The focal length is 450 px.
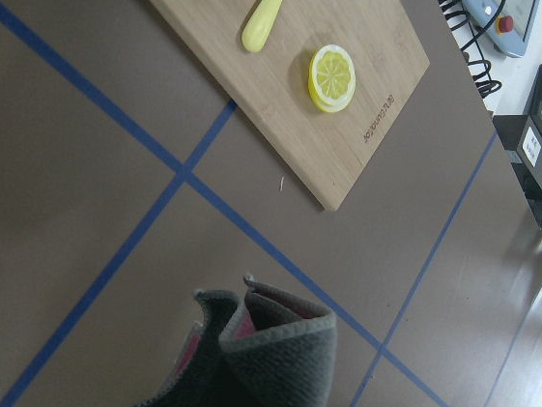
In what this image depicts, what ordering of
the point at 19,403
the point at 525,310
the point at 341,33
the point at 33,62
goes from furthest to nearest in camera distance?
the point at 525,310 → the point at 341,33 → the point at 19,403 → the point at 33,62

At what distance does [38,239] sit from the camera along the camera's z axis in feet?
1.05

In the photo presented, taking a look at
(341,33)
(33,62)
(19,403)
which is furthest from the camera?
(341,33)

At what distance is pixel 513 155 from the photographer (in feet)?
2.87

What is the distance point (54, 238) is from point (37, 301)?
47mm

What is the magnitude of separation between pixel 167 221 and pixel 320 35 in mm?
234

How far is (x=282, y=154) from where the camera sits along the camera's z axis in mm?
443

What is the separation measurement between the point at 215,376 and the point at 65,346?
0.913 feet

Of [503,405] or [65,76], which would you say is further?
[503,405]

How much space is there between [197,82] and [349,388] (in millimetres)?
423

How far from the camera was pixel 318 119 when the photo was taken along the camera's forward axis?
45.6cm

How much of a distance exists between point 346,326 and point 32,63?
0.43m

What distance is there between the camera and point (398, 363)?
639 millimetres

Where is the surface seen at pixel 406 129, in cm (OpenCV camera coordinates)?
(17.2, -9.5, 57.5)

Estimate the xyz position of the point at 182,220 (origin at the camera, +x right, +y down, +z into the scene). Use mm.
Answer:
(-78, 15, 392)

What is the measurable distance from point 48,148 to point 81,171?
1.09 inches

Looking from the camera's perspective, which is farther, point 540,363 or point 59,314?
point 540,363

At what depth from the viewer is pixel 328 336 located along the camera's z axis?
0.12 meters

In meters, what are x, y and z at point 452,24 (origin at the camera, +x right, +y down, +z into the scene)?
(0.305, -0.300, 0.757)

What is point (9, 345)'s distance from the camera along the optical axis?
1.044 feet

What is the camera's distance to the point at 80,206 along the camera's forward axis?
337 mm

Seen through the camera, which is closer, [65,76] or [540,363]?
[65,76]

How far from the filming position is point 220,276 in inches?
16.77
